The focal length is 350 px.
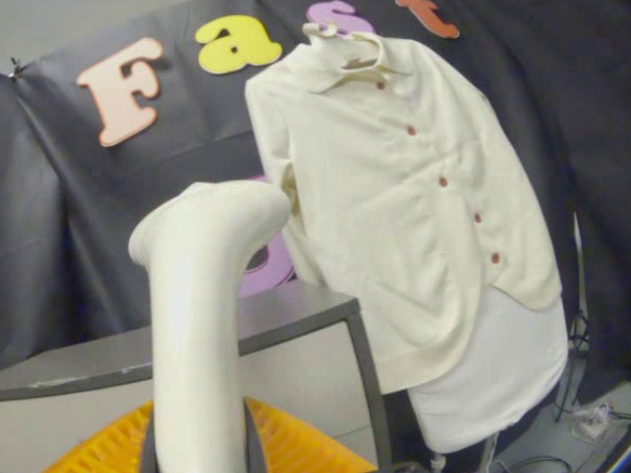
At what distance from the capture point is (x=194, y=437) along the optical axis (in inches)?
3.72

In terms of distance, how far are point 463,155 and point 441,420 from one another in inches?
17.95

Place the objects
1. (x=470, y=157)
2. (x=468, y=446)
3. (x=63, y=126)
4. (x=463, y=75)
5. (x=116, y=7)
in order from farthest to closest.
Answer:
(x=116, y=7) > (x=463, y=75) > (x=63, y=126) > (x=470, y=157) > (x=468, y=446)

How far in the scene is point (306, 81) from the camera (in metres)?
0.521

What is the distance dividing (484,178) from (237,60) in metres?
0.707

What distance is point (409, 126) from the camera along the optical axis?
533 mm

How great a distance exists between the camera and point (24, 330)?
0.484 m

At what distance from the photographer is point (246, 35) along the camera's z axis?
85.7cm

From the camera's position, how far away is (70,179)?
0.711 meters

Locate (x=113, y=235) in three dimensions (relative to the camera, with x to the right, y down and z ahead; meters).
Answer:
(-0.469, -0.006, 0.733)

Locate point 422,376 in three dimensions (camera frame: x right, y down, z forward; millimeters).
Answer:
(164, 214, 449)

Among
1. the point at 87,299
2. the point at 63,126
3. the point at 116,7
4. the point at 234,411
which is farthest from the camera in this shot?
the point at 116,7

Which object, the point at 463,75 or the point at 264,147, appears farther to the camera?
the point at 463,75

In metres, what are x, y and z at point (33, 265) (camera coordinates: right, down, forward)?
(-0.566, 0.066, 0.553)

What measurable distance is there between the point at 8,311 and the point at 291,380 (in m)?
0.582

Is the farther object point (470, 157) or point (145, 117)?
point (145, 117)

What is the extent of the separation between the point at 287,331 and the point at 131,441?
22.0 centimetres

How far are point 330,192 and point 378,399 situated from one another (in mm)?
306

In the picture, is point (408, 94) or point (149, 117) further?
point (149, 117)

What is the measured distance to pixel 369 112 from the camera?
20.71 inches

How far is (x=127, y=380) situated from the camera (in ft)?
0.898

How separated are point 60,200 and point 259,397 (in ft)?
2.310

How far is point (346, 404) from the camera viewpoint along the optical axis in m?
0.316
